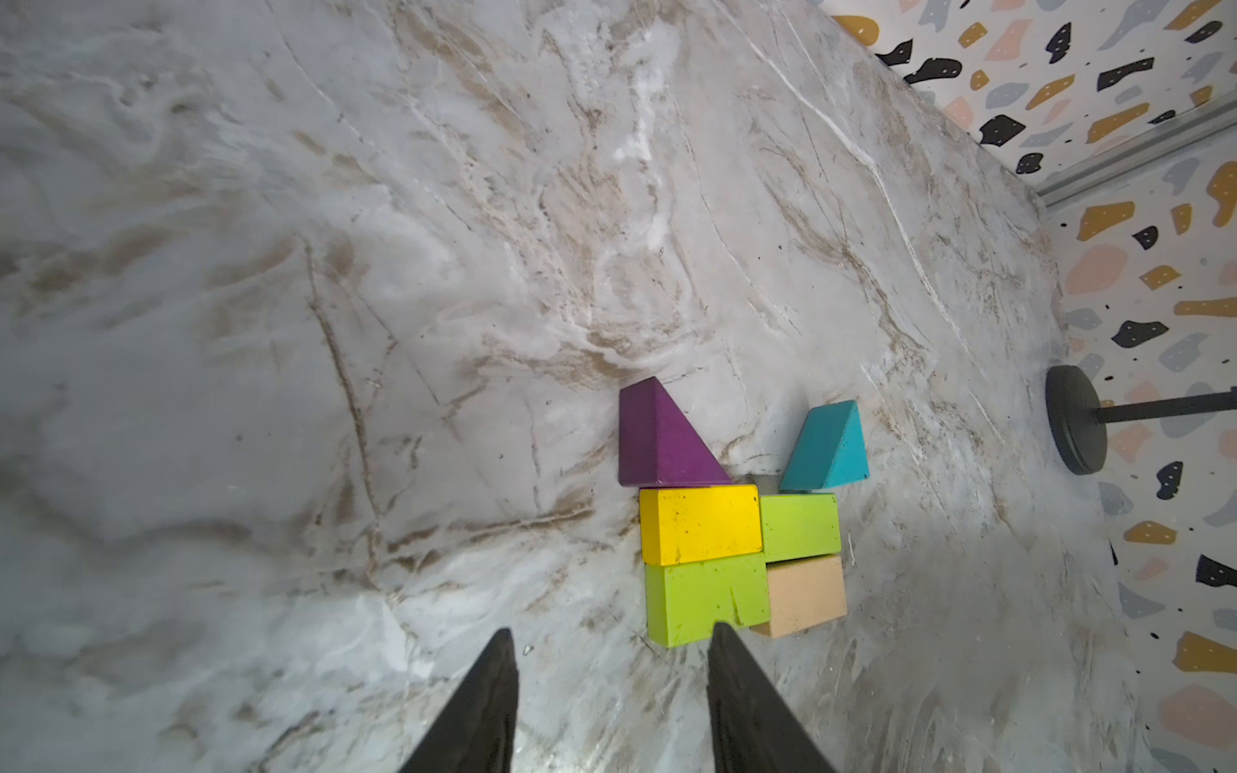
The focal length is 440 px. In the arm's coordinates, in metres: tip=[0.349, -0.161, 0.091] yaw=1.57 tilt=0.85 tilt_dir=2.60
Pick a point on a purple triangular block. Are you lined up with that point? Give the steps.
Purple triangular block: pixel (663, 452)
Where the gripper would land, going straight down: (505, 592)
Offset right in the picture ≈ 0.051 m
Offset up in the picture ≈ 0.048 m
Picture right, in the arm's axes = (cos(yaw), sin(yaw)) = (cos(1.57), sin(1.57)) = (0.001, 1.000)
Picture up, in the arm's axes = (-sin(yaw), cos(yaw)) = (-1.000, 0.001)
Move = offset right · picture right + offset up · picture up = 0.051 · (0.001, 1.000) + 0.048 · (-1.000, 0.001) = (-0.048, 0.051) m
Goal = tip + move = (0.349, -0.161) + (-0.048, 0.051) = (0.301, -0.110) m
Distance to move = √((-0.048)² + 0.051²) = 0.070 m
Lined up (within 0.02 m)? 0.070 ≥ 0.02, so no
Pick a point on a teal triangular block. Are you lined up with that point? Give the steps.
Teal triangular block: pixel (831, 452)
Where the gripper would land, going straight down: (505, 592)
Offset right in the picture ≈ 0.164 m
Offset up in the picture ≈ 0.054 m
Picture right, in the arm's axes = (cos(yaw), sin(yaw)) = (cos(1.57), sin(1.57)) = (0.001, 1.000)
Picture up, in the arm's axes = (-sin(yaw), cos(yaw)) = (-1.000, 0.001)
Move = offset right · picture right + offset up · picture up = 0.164 · (0.001, 1.000) + 0.054 · (-1.000, 0.001) = (-0.054, 0.164) m
Goal = tip + move = (0.349, -0.161) + (-0.054, 0.164) = (0.295, 0.003) m
Distance to move = √((-0.054)² + 0.164²) = 0.173 m
Lined up (within 0.02 m)? 0.173 ≥ 0.02, so no
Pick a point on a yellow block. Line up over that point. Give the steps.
Yellow block: pixel (698, 524)
Where the gripper would land, going straight down: (505, 592)
Offset right in the picture ≈ 0.080 m
Offset up in the picture ≈ 0.021 m
Picture right, in the arm's axes = (cos(yaw), sin(yaw)) = (cos(1.57), sin(1.57)) = (0.001, 1.000)
Picture up, in the arm's axes = (-sin(yaw), cos(yaw)) = (-1.000, 0.001)
Move = offset right · picture right + offset up · picture up = 0.080 · (0.001, 1.000) + 0.021 · (-1.000, 0.001) = (-0.021, 0.080) m
Goal = tip + move = (0.349, -0.161) + (-0.021, 0.080) = (0.328, -0.081) m
Distance to move = √((-0.021)² + 0.080²) = 0.083 m
Lined up to begin with (within 0.02 m)? 0.083 ≥ 0.02, so no
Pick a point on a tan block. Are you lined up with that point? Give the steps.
Tan block: pixel (805, 583)
Where the gripper would land, going straight down: (505, 592)
Offset right in the picture ≈ 0.150 m
Offset up in the picture ≈ -0.007 m, ignoring height (the point only appears above the landing spot because of the viewpoint)
Picture right, in the arm's axes = (cos(yaw), sin(yaw)) = (cos(1.57), sin(1.57)) = (0.001, 1.000)
Picture up, in the arm's axes = (-sin(yaw), cos(yaw)) = (-1.000, 0.001)
Move = offset right · picture right + offset up · picture up = 0.150 · (0.001, 1.000) + (-0.007) · (-1.000, 0.001) = (0.007, 0.150) m
Goal = tip + move = (0.349, -0.161) + (0.007, 0.150) = (0.356, -0.011) m
Distance to move = √(0.007² + 0.150²) = 0.150 m
Lined up (within 0.02 m)? 0.150 ≥ 0.02, so no
